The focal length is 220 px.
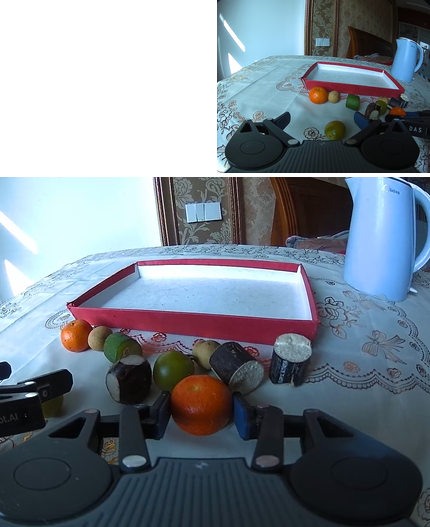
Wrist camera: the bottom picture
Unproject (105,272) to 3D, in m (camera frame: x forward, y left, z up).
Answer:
(0.507, 0.279, 0.202)

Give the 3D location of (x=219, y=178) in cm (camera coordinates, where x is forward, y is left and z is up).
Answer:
(84.3, -3.2, 81.2)

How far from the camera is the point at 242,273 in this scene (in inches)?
14.61

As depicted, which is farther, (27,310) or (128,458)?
(27,310)

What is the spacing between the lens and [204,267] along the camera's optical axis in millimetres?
385

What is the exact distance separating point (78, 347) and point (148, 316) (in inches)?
3.71

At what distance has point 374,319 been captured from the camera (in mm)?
262

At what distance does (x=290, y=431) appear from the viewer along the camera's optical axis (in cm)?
8.8

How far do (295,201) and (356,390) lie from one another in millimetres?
1247

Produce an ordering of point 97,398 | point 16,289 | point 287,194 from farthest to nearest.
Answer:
point 287,194, point 16,289, point 97,398

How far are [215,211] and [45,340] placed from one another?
0.96 metres

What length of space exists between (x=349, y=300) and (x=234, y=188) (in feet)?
3.07

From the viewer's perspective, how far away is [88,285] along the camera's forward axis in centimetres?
43.7

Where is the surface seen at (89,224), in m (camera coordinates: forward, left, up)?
(0.778, 0.550, 0.559)

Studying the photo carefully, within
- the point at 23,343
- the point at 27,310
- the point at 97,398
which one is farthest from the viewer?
the point at 27,310

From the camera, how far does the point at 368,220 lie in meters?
0.28

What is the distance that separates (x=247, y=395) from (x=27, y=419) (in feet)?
0.51

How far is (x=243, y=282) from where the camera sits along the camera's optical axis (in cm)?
36.1

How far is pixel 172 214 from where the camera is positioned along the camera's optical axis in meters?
0.85

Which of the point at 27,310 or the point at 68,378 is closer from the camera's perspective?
the point at 68,378

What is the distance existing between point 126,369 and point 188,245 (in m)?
0.61

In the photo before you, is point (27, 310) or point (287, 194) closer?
point (27, 310)

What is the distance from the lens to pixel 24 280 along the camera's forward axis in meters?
0.75
